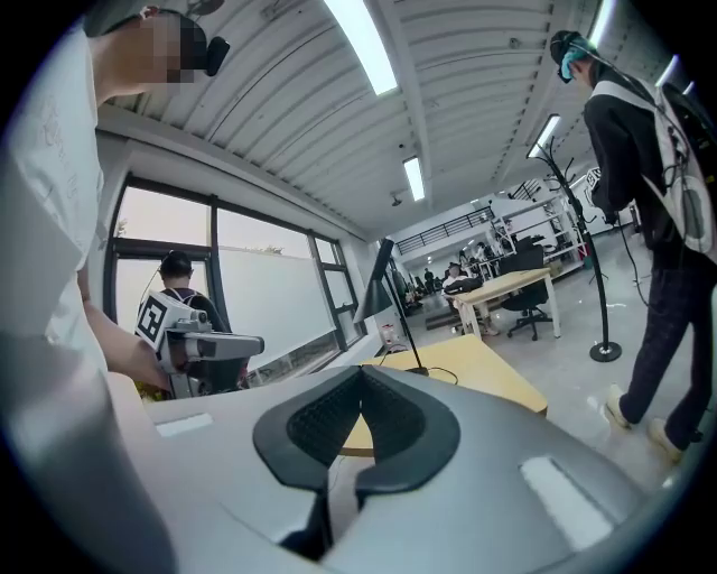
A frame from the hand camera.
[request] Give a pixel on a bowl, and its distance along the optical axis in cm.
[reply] No bowl in view, so I can't say.
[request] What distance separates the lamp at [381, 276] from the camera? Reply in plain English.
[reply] 58 centimeters.
